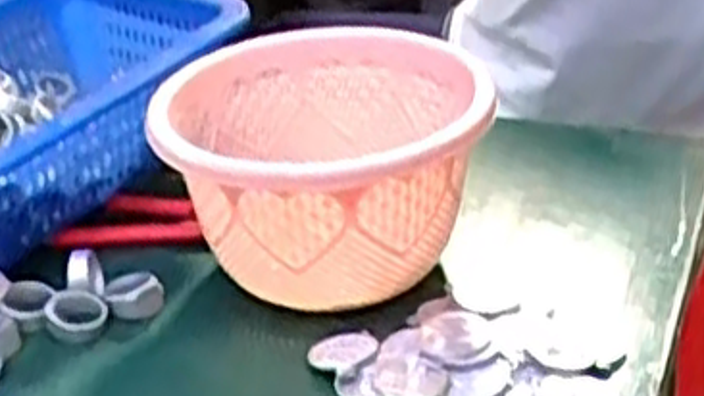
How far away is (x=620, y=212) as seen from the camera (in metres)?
0.599

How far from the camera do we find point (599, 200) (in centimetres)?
60.5

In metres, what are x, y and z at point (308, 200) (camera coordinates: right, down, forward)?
(-0.017, 0.001, 0.470)

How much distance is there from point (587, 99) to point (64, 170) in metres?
0.762

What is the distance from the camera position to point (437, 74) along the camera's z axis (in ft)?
1.794

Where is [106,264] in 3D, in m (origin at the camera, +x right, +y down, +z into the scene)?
(-0.119, 0.032, 0.573)

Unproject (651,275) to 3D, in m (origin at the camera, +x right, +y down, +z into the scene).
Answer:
(0.131, 0.034, 0.531)

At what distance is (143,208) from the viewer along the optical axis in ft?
1.917

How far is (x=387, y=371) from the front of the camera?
1.556 ft

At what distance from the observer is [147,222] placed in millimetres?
582

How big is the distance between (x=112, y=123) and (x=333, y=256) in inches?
5.53

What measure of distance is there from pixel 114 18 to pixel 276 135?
13.8 centimetres

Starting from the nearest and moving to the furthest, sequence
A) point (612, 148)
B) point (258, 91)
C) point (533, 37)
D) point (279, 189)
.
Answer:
point (279, 189), point (258, 91), point (612, 148), point (533, 37)

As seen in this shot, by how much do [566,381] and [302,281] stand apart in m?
0.115

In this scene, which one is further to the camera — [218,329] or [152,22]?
[152,22]

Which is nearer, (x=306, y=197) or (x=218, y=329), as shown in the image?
(x=306, y=197)

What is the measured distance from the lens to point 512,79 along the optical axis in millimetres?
1037

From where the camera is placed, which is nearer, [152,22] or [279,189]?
[279,189]

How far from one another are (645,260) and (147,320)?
22.4 centimetres

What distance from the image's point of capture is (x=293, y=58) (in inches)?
22.68

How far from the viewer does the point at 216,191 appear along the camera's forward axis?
0.484m

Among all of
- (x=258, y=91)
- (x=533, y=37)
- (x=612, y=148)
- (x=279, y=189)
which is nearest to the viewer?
(x=279, y=189)

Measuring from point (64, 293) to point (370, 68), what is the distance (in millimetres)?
177
